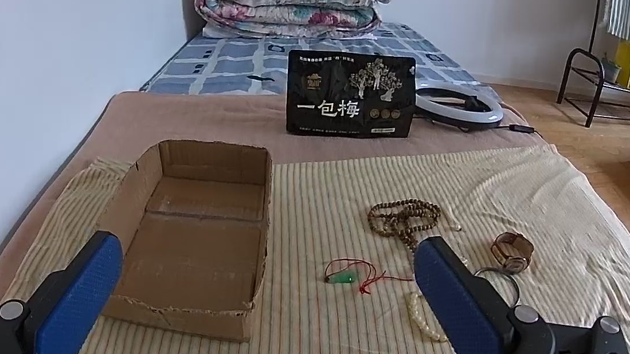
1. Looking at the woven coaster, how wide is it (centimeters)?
I don't see the woven coaster anywhere in the frame.
2. Is there a black snack bag in this image?
yes
3. Where in the image do you see a cardboard box, and how far from the camera (in centimeters)?
(x=195, y=233), 41.1 cm
